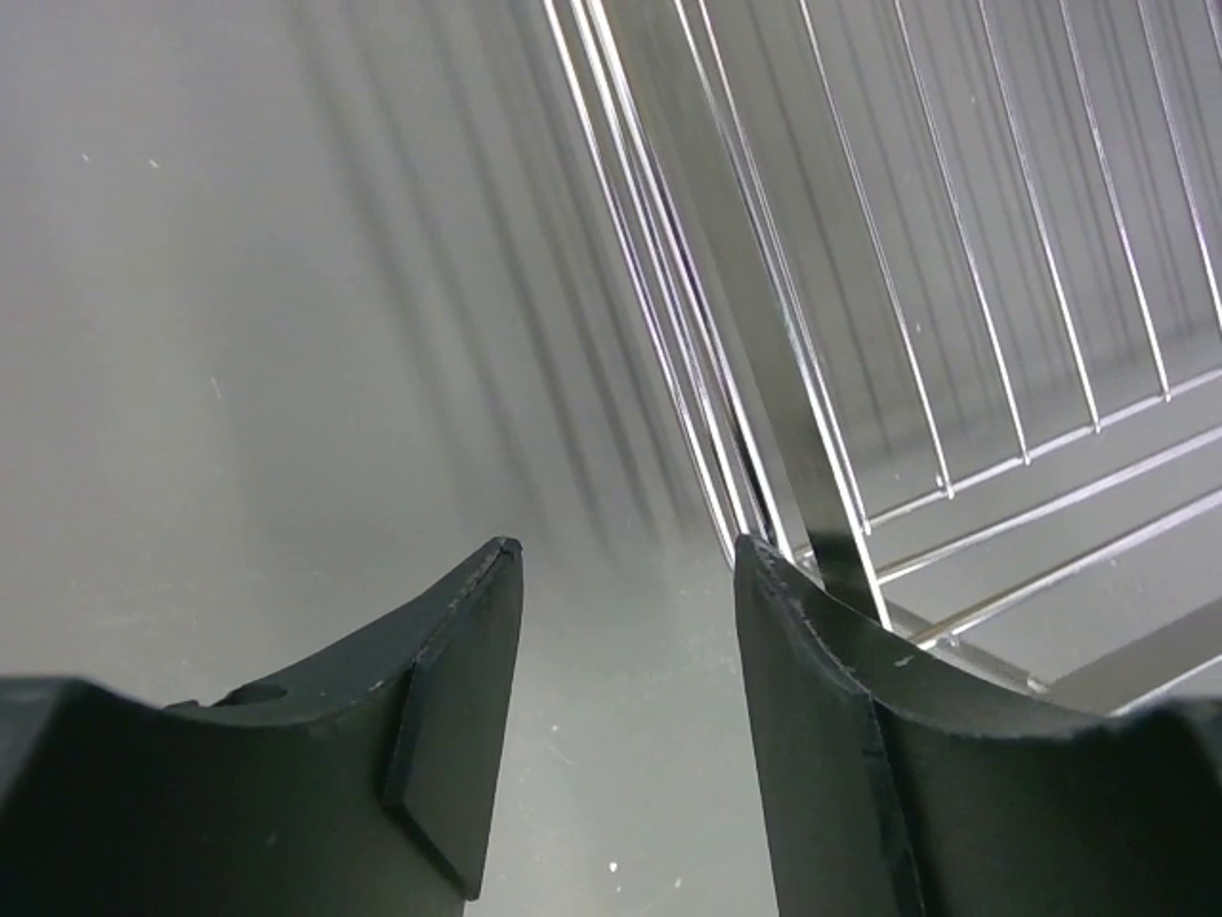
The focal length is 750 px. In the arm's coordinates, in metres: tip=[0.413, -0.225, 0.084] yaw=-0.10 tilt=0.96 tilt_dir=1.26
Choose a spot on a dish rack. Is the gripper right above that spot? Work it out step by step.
Dish rack: at (913, 234)
Where the gripper would land: (565, 541)
Error right in the picture ≈ 0.111 m
Error up in the picture ≈ 0.097 m
Picture right, in the arm's axes = (cos(yaw), sin(yaw)) = (cos(-0.10), sin(-0.10)) = (0.995, -0.100)
Picture up, in the arm's axes = (-sin(yaw), cos(yaw)) = (0.100, 0.995)
Move = error right × picture right + error up × picture up = 0.111 × (0.995, -0.100) + 0.097 × (0.100, 0.995) = (0.120, 0.085) m
Target = tip + move = (0.413, -0.225) + (0.120, 0.085) = (0.533, -0.140) m
Distance to move = √(0.120² + 0.085²) = 0.147 m
Lined up (within 0.02 m)? 0.147 ≥ 0.02, so no
